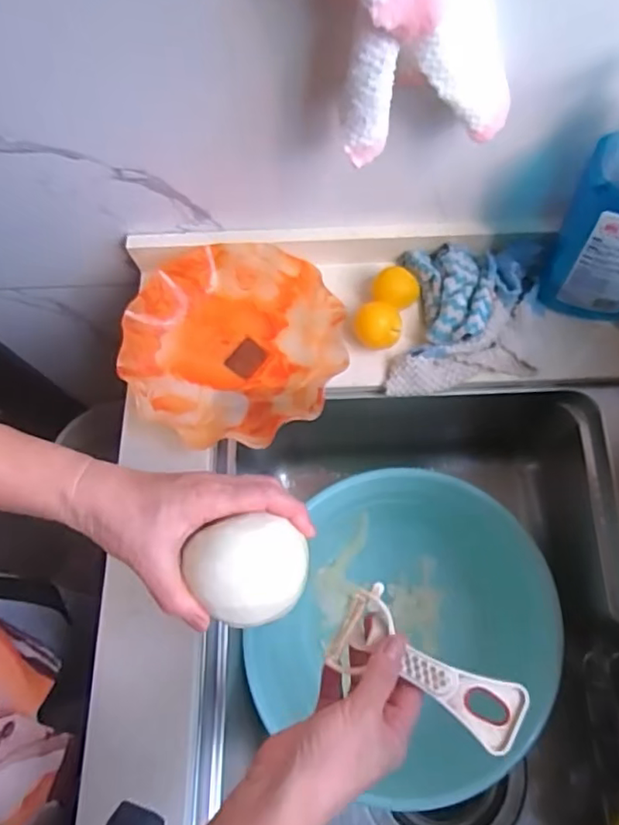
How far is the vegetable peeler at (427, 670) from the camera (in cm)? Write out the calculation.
Endpoints: (339, 629), (525, 712)
Physical size ~ 14.6 cm
Apparent size = sqrt((525 - 339)**2 + (712 - 629)**2) = 204 px
Focal length ~ 580 px
Distance = focal length * physical size / apparent size = 580 * 14.6 / 204 = 41.5 cm
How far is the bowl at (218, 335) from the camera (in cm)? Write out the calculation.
Endpoints: (117, 355), (348, 355)
Physical size ~ 22.9 cm
Apparent size = 348 - 117 = 231 px
Distance = focal length * physical size / apparent size = 580 * 22.9 / 231 = 57.5 cm
